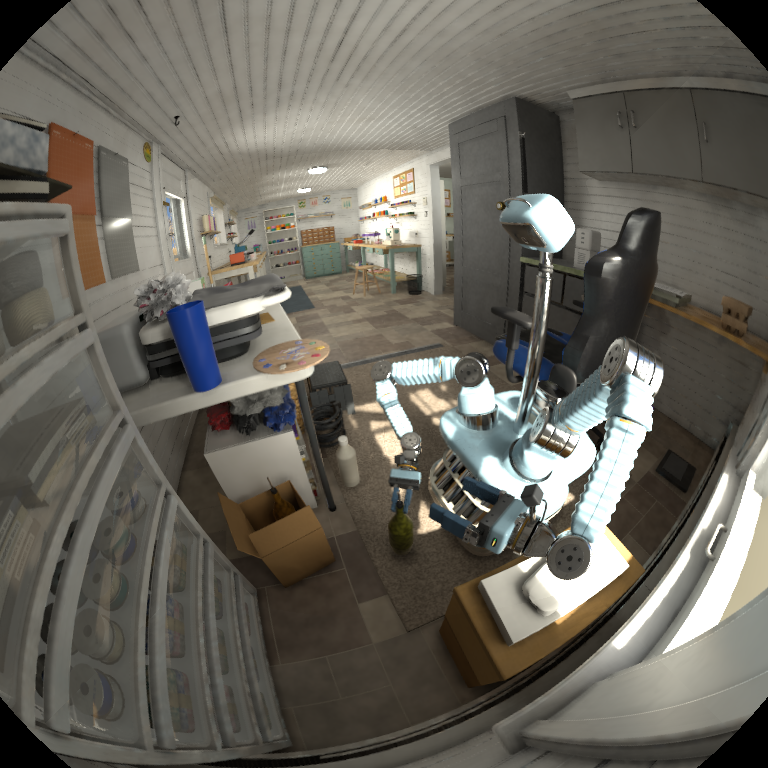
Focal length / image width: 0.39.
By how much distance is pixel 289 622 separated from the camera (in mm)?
738

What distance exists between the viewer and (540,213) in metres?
0.540

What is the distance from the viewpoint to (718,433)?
1020 millimetres

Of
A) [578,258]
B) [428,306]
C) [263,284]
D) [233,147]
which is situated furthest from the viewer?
[428,306]

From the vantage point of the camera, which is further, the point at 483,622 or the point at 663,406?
the point at 663,406

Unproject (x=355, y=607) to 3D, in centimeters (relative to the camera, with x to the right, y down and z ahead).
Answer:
(-9.5, 74.5, 79.9)

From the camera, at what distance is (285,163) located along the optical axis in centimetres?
287.3

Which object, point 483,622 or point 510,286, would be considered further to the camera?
point 510,286

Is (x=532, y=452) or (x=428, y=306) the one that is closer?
(x=532, y=452)

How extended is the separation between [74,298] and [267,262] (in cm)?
723.3

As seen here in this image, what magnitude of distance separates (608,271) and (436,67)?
1.574m

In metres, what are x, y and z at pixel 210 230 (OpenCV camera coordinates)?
(-1.856, -1.642, 2.526)

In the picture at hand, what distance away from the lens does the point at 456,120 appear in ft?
6.345

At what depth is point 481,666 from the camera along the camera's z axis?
39.8 cm

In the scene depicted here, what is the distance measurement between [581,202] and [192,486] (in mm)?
3236

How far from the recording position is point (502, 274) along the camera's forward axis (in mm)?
2167

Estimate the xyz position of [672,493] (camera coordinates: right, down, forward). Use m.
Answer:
(1.467, 0.557, 0.935)

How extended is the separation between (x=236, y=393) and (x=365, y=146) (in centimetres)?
354.4

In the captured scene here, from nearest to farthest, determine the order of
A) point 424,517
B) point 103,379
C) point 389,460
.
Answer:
1. point 103,379
2. point 424,517
3. point 389,460

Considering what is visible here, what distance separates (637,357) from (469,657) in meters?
0.708

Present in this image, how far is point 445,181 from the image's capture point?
19.952 feet

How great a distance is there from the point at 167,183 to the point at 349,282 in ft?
14.300

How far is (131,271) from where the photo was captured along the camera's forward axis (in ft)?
3.509
